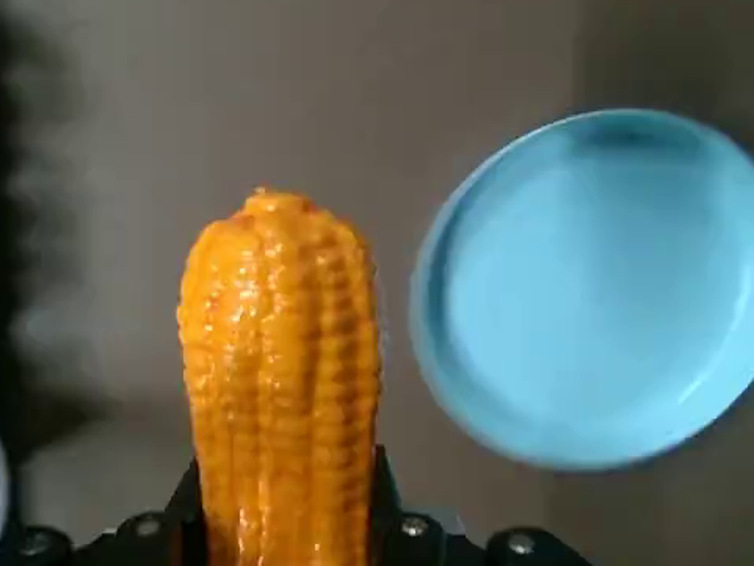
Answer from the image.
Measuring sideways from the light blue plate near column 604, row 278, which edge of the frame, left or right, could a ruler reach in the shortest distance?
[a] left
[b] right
b

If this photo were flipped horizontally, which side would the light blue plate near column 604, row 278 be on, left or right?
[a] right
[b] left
b

